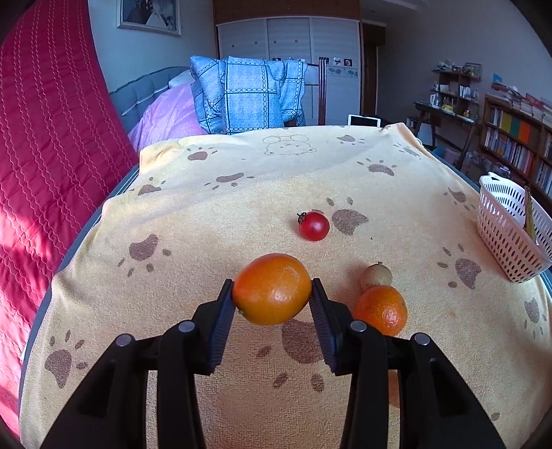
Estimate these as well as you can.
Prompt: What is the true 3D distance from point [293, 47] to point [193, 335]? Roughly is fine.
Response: approx. 394 cm

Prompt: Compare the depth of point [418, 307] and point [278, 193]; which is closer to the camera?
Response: point [418, 307]

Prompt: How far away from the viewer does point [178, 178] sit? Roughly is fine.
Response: approx. 35 cm

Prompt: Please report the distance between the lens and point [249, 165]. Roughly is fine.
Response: approx. 36 cm

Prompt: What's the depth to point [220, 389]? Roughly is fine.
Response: approx. 11 cm

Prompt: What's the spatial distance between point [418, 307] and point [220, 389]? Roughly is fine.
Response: approx. 17 cm

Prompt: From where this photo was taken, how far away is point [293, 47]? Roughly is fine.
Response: approx. 270 cm

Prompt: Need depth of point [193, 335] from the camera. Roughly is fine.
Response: approx. 7 cm

